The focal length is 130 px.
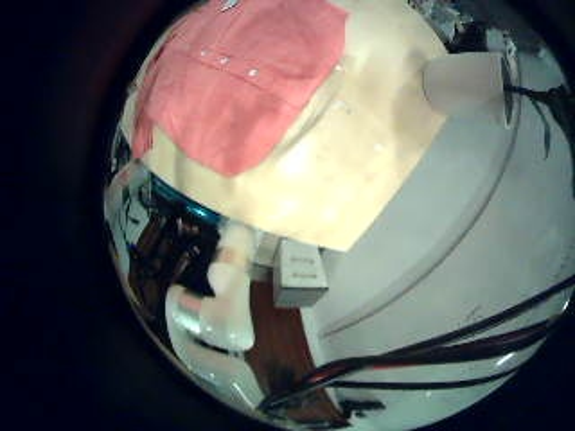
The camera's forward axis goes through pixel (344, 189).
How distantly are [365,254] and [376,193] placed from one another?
28.53 inches

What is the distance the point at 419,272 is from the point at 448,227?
28.8 cm

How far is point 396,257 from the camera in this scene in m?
0.746

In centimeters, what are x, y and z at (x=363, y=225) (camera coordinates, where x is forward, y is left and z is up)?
(42.6, -6.1, -11.5)

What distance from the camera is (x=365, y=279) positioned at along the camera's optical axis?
2.755ft

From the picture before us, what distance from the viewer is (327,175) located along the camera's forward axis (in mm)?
306

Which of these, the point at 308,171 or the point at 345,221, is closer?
the point at 308,171

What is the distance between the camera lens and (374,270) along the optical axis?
820 mm

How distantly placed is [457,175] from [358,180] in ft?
2.209

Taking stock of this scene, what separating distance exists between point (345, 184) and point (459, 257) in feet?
2.197

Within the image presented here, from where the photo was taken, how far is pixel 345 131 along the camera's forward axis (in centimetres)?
27.3

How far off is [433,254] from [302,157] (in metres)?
0.764

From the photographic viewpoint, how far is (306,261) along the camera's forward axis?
42.62 inches

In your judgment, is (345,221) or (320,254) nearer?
(345,221)

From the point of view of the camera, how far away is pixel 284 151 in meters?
0.250

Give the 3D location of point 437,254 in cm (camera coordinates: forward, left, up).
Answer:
(57.6, -48.4, -33.7)

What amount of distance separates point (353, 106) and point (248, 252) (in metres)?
0.396

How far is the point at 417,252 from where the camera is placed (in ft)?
2.171

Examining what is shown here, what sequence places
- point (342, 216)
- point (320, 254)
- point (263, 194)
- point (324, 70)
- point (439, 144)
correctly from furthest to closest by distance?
1. point (320, 254)
2. point (439, 144)
3. point (342, 216)
4. point (263, 194)
5. point (324, 70)

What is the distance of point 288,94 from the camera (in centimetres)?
20.2

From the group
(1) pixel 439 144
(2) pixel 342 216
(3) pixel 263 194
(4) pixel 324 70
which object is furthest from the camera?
(1) pixel 439 144

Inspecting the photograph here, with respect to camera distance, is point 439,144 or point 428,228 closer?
point 428,228

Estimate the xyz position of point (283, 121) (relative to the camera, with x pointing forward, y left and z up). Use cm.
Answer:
(22.2, 11.7, 12.9)
